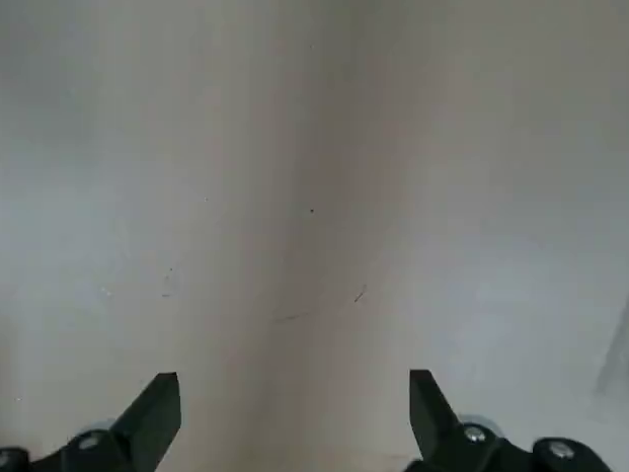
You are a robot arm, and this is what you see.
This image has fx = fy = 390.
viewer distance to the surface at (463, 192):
14.8 in
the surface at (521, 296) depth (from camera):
15.5 in
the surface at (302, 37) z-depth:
13.9 in
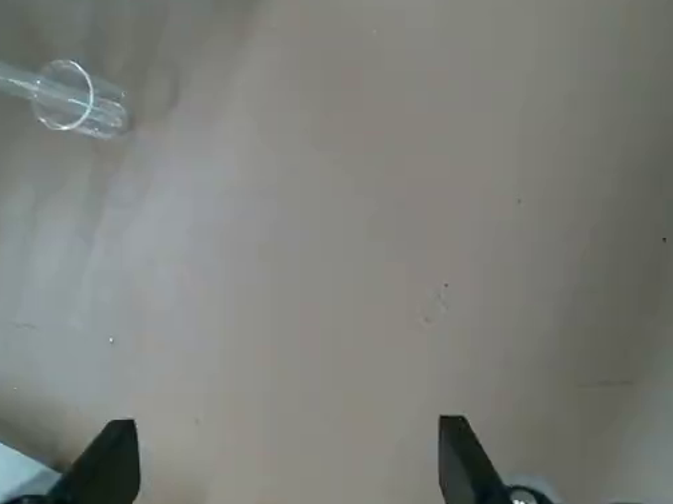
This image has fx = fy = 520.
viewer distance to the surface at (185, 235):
16.3 in
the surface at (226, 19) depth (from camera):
15.7 in
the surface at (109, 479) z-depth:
4.7 in
